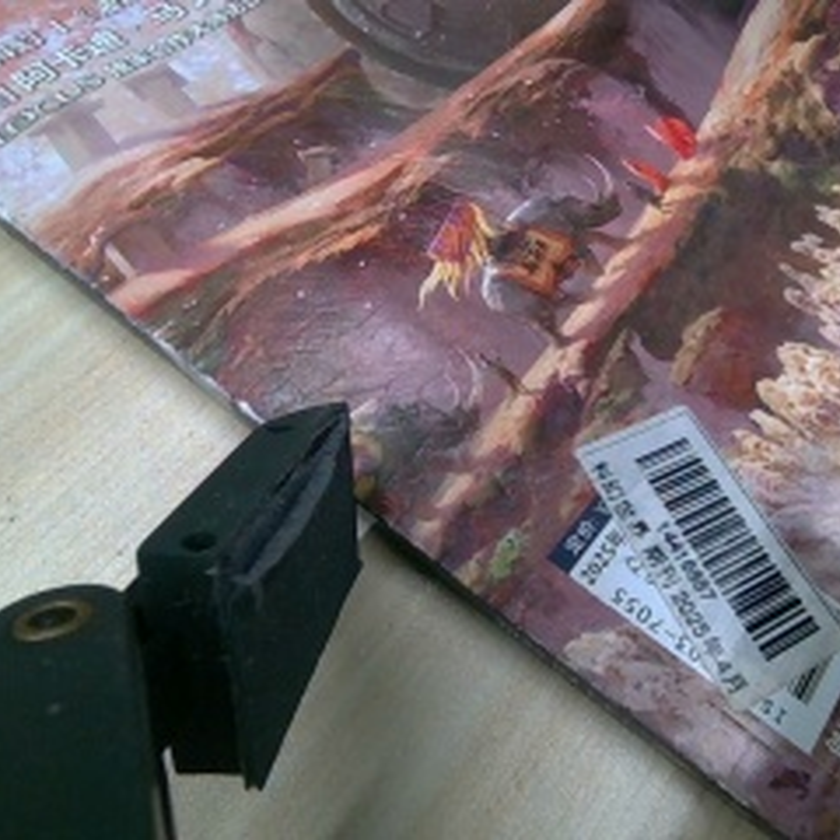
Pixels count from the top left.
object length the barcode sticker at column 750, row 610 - 4.7 cm
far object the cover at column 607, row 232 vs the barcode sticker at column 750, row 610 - the cover
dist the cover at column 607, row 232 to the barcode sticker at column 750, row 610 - 7.7 cm
